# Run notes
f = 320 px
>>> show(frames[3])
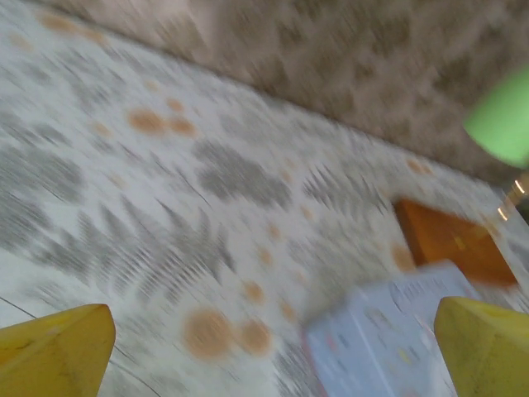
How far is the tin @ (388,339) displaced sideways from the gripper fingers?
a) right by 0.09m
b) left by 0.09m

a) right by 0.09m

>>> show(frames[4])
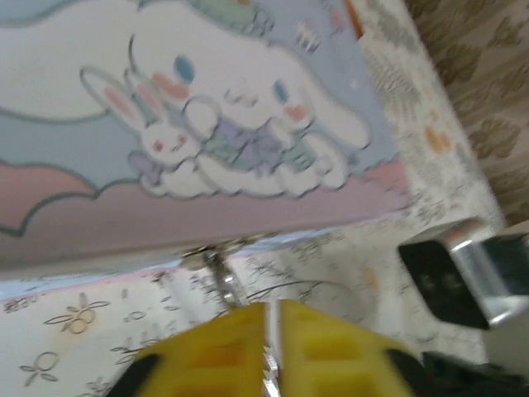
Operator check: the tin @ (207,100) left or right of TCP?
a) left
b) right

a) left

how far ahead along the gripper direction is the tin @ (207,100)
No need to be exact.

0.02m.

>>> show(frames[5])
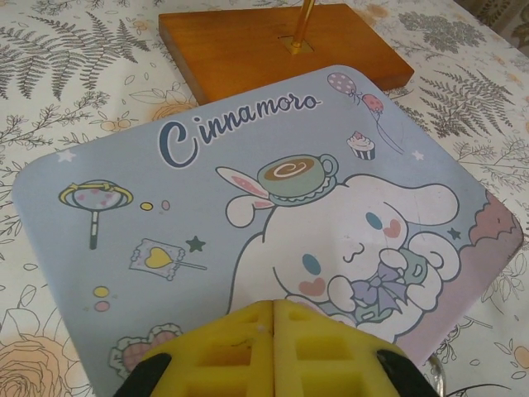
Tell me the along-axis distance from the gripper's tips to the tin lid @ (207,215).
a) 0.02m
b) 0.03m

b) 0.03m

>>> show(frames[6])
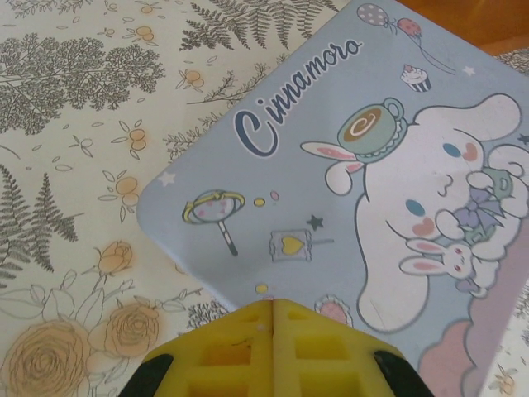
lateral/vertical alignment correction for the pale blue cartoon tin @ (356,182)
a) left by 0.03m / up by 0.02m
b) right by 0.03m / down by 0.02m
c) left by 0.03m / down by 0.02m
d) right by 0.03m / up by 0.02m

d) right by 0.03m / up by 0.02m

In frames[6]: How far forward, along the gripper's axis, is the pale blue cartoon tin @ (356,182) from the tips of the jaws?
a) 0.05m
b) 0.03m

a) 0.05m

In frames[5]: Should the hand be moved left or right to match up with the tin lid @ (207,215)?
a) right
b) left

b) left

